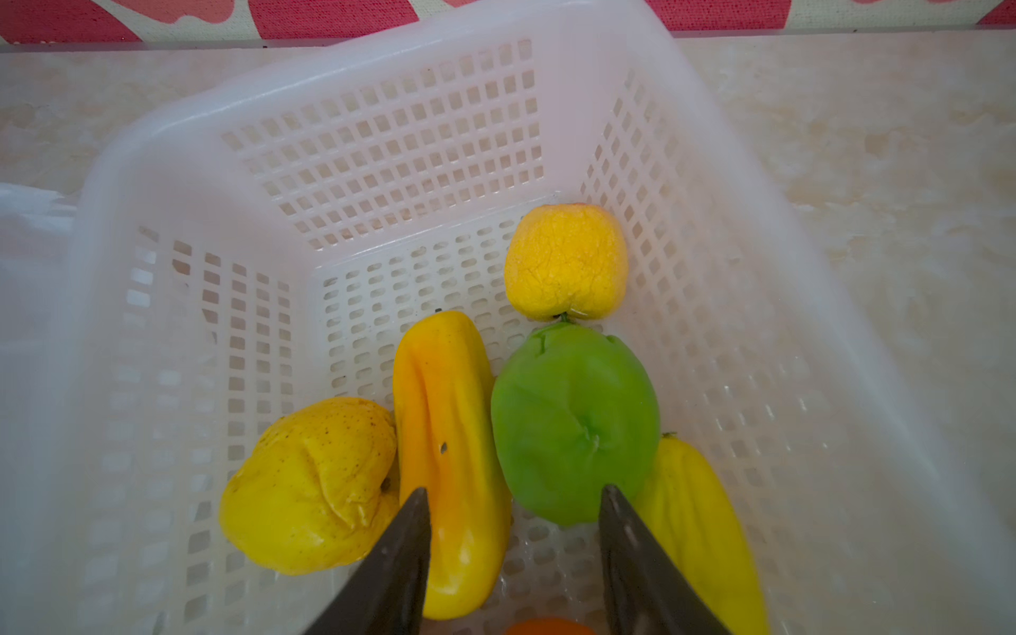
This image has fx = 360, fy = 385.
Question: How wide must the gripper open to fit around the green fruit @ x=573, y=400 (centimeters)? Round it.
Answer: Maybe 6 centimeters.

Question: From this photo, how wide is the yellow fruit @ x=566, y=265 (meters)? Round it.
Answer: Roughly 0.06 meters.

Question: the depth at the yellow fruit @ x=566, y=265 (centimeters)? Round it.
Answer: Maybe 17 centimeters.

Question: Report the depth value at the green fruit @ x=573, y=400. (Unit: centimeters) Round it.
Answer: The camera is 13 centimeters from the green fruit @ x=573, y=400.

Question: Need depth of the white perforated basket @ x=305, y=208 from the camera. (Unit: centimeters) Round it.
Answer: Estimated at 22 centimeters.

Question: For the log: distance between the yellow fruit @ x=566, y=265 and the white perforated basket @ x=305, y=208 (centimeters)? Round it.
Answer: Best guess: 17 centimeters.

